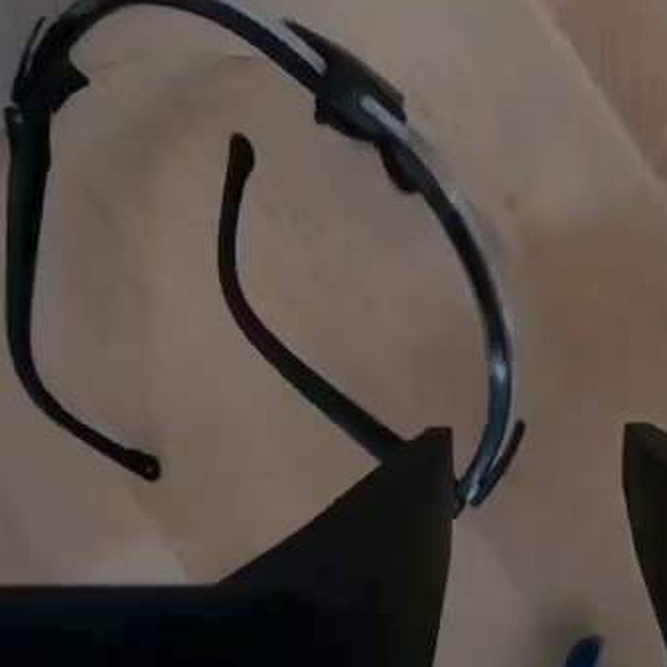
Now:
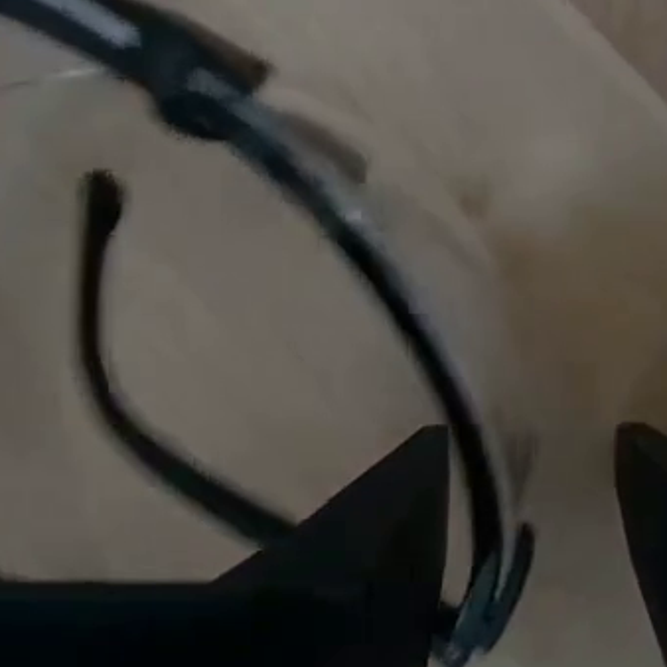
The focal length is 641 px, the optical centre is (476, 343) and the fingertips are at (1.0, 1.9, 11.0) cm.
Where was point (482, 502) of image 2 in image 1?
[497, 414]
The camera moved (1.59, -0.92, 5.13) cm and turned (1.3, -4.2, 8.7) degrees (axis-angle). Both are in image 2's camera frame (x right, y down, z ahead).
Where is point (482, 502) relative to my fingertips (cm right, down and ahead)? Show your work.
Same point in image 1: (497, 414)
Lens distortion: small
Corrected for the turn = (497, 414) rotated by (-1.3, 4.2, -8.7) degrees = (556, 422)
Disparity in y = 422 - 502 = -80 px
Pixels from centre = 422 - 343 = 79 px
Depth = (focal length * move down - pixels from centre * move ahead) / disparity = (641 * (-0.92) - 79 * 5.13) / (-80) = (-589.72 - 405.27) / (-80) = -994.99 / (-80) = 12.4 cm
Right of the camera = (x - centre x) * depth / focal length = (482 - 476) * 12.4 / 641 = 0.1 cm
Down from the camera = (y - centre y) * depth / focal length = (502 - 343) * 12.4 / 641 = 3.1 cm
From the fingertips = (right, down, depth) - fingertips = (0.1, 3.1, 12.4) - (1.0, 1.9, 11.0) = (-0.9, 1.2, 1.4) cm
Is that point where the fingertips would close? maybe
